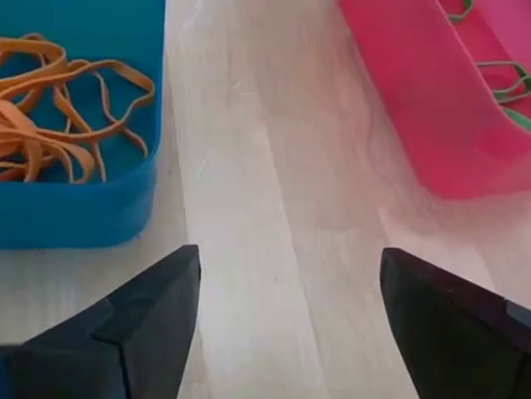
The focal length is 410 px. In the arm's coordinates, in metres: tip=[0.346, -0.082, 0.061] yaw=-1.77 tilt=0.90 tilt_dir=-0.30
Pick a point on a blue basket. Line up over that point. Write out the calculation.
Blue basket: at (94, 6)
Where the gripper would land: (260, 324)
Error right in the picture: about -0.086 m
Error up in the picture: about 0.136 m
Picture right, in the arm's axes = (cos(yaw), sin(yaw)) = (cos(-1.77), sin(-1.77)) = (-0.198, -0.980)
Picture up, in the arm's axes = (-sin(yaw), cos(yaw)) = (0.980, -0.198)
Move = error right * picture right + error up * picture up = -0.086 * (-0.198, -0.980) + 0.136 * (0.980, -0.198) = (0.150, 0.057) m
Goal = tip + move = (0.346, -0.082) + (0.150, 0.057) = (0.496, -0.025) m
Length of the move = sqrt(0.150^2 + 0.057^2) = 0.160 m
Lined up before the move (within 0.02 m)? 0.160 >= 0.02, so no
